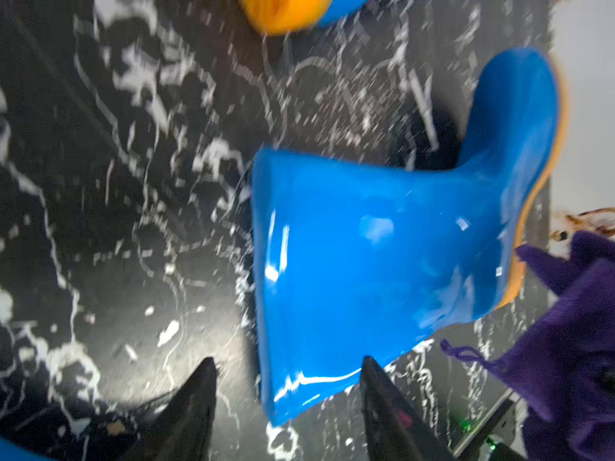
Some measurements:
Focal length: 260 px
1. Does the glossy bright-blue rubber boot at x=384, y=248 appear on the left or right relative to the tool tip?
right
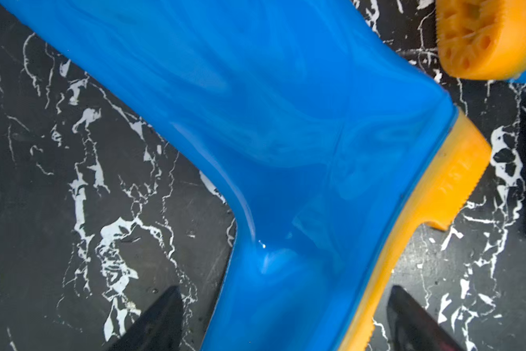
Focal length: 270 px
2. Does the blue rubber boot at x=166, y=35 appear on the left or right relative to the tool tip?
left
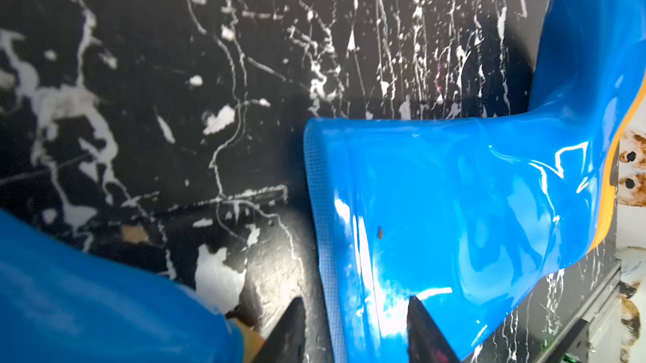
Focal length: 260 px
3. Does the glossy bright-blue rubber boot at x=457, y=208 appear on the left or right relative to the tool tip?
right
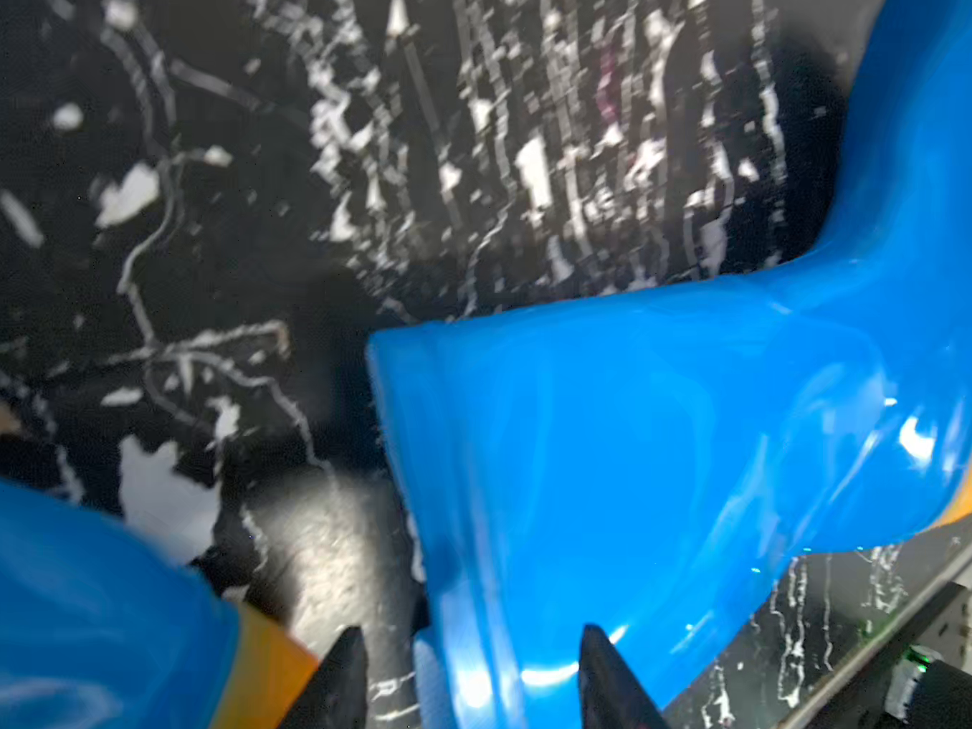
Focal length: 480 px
4. Does the glossy blue rubber boot at x=631, y=445 appear on the left or right relative to the tool tip?
right
